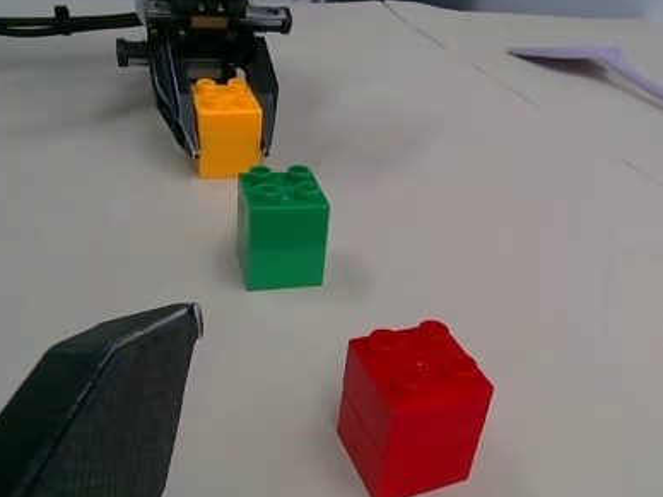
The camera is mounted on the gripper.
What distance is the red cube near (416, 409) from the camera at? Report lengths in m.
It's about 0.173 metres away.
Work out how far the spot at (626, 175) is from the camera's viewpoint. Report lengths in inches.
16.4 inches or so.
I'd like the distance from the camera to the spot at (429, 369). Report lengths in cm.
It's roughly 18.2 centimetres from the lens.
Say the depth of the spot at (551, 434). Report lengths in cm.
Its depth is about 21.5 centimetres.
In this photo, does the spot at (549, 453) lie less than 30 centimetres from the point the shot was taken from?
yes
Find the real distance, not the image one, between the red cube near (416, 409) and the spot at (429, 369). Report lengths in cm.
Straight line: 1.4 centimetres.
